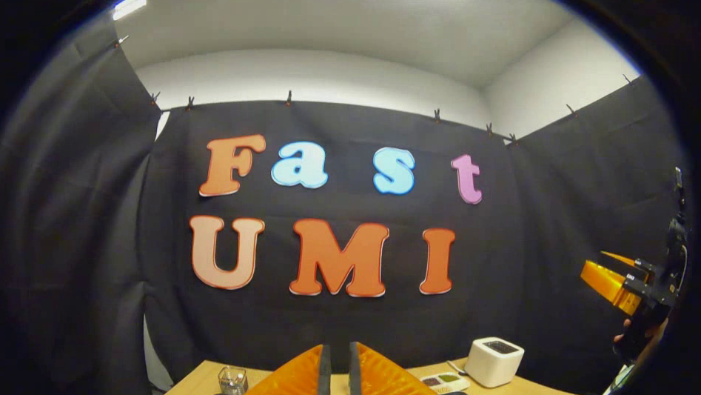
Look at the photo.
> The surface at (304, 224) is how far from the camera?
roughly 69.4 centimeters
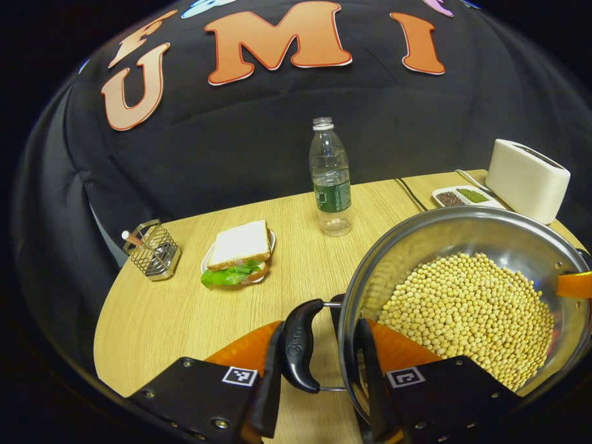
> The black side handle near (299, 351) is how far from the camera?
roughly 10.6 centimeters
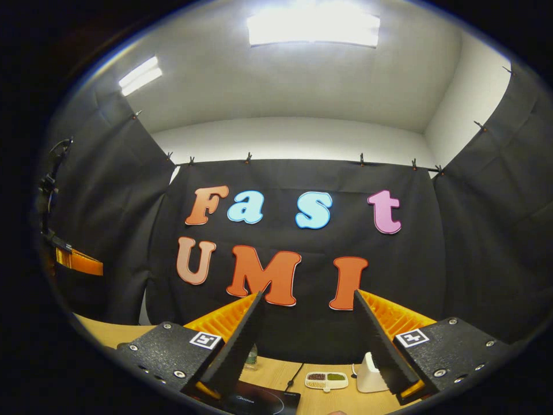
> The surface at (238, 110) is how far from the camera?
roughly 234.1 centimeters
